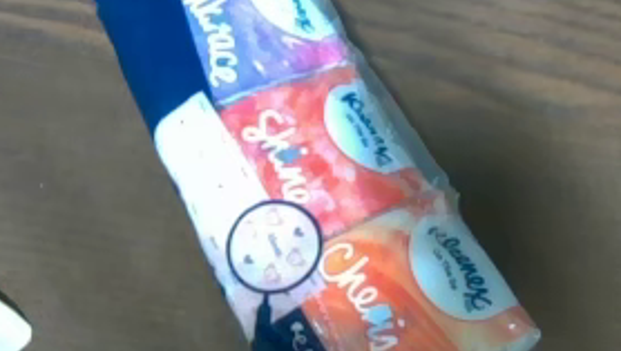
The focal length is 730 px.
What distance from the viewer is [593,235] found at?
0.264 metres

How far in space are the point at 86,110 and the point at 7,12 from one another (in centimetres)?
5.7

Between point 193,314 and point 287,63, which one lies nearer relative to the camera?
point 287,63

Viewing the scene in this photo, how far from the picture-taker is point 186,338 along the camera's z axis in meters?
0.261

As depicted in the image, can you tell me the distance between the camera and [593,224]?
10.48 inches

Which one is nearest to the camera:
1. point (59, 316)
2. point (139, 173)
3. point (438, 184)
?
point (438, 184)

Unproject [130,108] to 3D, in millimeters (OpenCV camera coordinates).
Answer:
(-66, -25, 304)

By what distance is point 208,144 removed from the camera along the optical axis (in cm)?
22.7

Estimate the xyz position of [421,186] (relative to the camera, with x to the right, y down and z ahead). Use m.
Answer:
(0.034, 0.003, 0.218)

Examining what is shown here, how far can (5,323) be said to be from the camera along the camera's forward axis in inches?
10.42

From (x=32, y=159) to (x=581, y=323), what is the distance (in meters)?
0.211

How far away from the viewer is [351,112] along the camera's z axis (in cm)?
22.9

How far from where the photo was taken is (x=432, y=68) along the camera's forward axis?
30.3 centimetres

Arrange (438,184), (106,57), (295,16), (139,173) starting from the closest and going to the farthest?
(438,184)
(295,16)
(139,173)
(106,57)

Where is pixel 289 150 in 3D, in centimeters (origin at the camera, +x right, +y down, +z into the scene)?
(-0.5, -0.7, 22.3)

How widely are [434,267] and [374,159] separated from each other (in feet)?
0.126

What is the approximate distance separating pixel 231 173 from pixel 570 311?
0.427 feet

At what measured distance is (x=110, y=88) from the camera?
1.013 ft

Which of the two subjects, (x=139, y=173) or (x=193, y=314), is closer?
(x=193, y=314)

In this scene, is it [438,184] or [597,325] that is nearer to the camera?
[438,184]

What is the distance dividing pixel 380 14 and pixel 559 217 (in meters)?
0.117

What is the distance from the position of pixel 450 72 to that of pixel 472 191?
0.180 feet

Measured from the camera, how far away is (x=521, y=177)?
0.911 feet
